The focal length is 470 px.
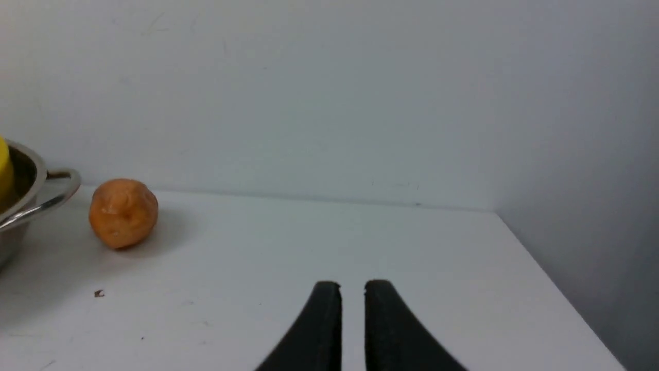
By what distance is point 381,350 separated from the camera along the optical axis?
0.093 meters

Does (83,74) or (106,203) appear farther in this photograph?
(83,74)

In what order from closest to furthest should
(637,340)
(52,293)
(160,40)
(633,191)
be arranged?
(52,293) < (160,40) < (633,191) < (637,340)

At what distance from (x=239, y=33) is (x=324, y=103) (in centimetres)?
12.0

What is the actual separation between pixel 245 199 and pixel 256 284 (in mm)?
173

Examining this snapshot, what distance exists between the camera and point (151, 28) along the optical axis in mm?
503

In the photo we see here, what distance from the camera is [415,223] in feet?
1.918

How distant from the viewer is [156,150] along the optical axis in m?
0.569

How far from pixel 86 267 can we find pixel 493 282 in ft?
1.310

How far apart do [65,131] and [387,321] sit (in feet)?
1.891

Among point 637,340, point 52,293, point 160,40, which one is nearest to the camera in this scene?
point 52,293

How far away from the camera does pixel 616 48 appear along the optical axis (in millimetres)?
530

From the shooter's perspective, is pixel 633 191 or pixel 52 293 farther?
pixel 633 191

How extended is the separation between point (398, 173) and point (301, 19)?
8.73 inches

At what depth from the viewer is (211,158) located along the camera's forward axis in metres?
0.578

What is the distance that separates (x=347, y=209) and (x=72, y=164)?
341 millimetres

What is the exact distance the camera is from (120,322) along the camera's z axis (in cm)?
37.7

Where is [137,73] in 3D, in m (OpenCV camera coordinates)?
(-0.226, -0.134, 0.526)

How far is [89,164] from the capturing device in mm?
574

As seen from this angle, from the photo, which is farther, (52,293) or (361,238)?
(361,238)

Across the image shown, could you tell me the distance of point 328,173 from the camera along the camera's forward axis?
1.954 ft

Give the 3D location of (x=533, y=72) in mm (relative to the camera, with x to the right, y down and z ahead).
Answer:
(224, -140, 541)

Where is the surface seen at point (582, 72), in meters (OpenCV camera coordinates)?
(0.281, -0.140, 0.543)
